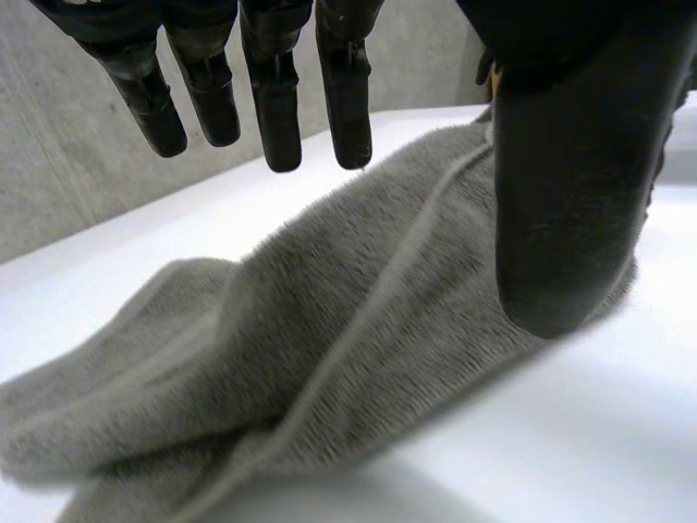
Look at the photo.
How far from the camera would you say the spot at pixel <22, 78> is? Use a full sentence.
The spot at pixel <22, 78> lies at roughly 56.1 cm from the camera.
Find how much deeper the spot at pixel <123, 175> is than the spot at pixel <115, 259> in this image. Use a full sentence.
The front-to-back separation from the spot at pixel <115, 259> back to the spot at pixel <123, 175> is 14.9 cm.
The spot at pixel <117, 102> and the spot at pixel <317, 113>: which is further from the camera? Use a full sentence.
For the spot at pixel <117, 102> versus the spot at pixel <317, 113>, the deeper object is the spot at pixel <317, 113>.
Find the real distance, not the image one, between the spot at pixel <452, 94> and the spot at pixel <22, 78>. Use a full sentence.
Measured in 3D, the distance from the spot at pixel <452, 94> to the spot at pixel <22, 78> is 103.7 cm.
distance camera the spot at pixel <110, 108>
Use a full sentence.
The camera sees the spot at pixel <110, 108> at a depth of 63.9 cm.
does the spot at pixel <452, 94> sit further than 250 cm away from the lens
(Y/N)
N
